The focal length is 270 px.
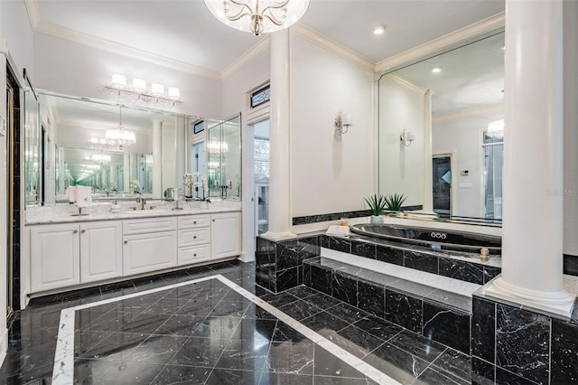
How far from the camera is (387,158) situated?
4.18 meters

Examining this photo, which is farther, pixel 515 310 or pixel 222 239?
pixel 222 239

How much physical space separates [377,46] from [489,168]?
6.83 feet

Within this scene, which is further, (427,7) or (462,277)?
(427,7)

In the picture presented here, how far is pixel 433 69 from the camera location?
3662 mm

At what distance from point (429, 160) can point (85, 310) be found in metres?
4.20

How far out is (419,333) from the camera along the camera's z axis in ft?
6.60

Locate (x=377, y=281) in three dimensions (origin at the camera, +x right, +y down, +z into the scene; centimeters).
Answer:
(77, 77, 237)

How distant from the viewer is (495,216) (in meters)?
2.96

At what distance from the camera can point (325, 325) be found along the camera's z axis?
217 cm

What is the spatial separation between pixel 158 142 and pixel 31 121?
140cm

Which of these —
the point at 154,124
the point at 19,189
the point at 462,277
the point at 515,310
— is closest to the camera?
the point at 515,310

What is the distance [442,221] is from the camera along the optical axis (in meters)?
3.33

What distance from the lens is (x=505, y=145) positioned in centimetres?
156

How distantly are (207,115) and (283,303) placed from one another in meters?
3.15

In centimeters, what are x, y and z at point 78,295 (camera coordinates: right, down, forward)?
(-214, 104, 278)

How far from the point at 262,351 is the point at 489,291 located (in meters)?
1.43

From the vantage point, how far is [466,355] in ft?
5.79

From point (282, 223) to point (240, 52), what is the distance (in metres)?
2.47

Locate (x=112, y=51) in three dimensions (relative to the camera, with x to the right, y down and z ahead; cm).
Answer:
(-227, -182, 353)

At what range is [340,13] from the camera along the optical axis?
2.97 meters

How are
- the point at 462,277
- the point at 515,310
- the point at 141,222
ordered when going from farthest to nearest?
the point at 141,222 > the point at 462,277 > the point at 515,310

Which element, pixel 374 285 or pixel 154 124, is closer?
pixel 374 285
